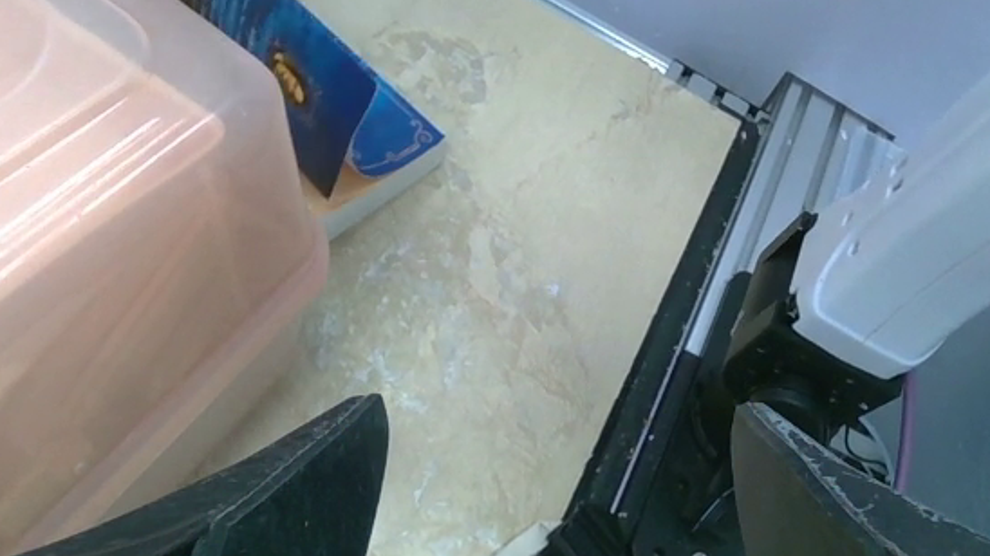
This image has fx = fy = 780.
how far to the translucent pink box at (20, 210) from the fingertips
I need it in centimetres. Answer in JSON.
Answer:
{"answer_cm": 13.9}
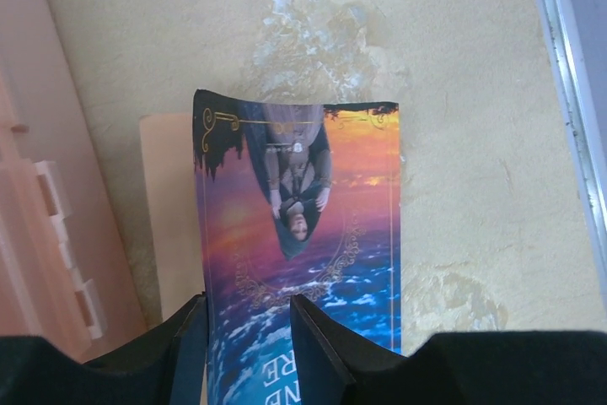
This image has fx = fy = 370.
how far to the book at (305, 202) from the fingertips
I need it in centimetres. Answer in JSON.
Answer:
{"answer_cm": 8.1}
